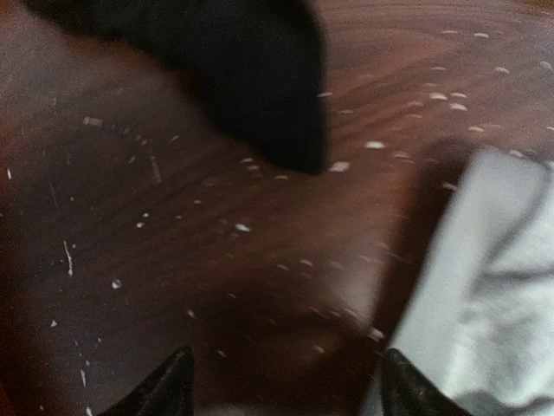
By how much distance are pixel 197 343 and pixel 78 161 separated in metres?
0.096

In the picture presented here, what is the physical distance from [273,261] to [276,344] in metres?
0.033

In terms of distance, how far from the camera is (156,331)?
10.4 centimetres

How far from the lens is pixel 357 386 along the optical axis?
0.106 metres

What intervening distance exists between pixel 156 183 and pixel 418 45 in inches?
5.62

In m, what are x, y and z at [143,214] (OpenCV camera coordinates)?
(-0.057, -0.001, 0.108)

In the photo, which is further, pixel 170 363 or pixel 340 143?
pixel 340 143

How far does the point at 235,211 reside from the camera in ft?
0.361

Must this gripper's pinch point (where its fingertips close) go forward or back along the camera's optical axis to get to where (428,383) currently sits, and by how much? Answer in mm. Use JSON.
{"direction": "back", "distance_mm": 28}

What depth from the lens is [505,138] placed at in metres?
0.120

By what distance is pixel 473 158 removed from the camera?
0.384ft

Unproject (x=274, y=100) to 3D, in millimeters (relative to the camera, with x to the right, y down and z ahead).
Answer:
(-4, -47, 114)

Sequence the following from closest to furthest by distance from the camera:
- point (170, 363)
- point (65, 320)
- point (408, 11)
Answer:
point (170, 363) < point (65, 320) < point (408, 11)

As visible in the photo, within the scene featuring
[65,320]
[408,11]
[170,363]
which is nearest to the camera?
[170,363]

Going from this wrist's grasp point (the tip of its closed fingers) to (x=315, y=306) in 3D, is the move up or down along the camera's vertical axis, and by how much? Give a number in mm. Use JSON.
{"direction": "up", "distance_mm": 18}

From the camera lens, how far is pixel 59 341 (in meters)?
0.100

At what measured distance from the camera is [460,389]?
105 millimetres

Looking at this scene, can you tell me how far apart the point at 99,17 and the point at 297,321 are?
187 millimetres

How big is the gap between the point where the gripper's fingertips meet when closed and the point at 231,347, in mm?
25

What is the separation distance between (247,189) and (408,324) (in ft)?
0.282

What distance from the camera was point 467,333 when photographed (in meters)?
0.109

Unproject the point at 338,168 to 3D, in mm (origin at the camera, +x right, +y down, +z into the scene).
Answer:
(21, -19, 114)

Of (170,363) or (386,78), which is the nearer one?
(170,363)

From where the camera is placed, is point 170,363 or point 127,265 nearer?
point 170,363

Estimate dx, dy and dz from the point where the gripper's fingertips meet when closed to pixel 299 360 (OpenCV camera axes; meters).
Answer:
(0.005, 0.005, 0.013)

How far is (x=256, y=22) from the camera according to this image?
11.7 centimetres

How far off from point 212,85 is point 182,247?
69mm
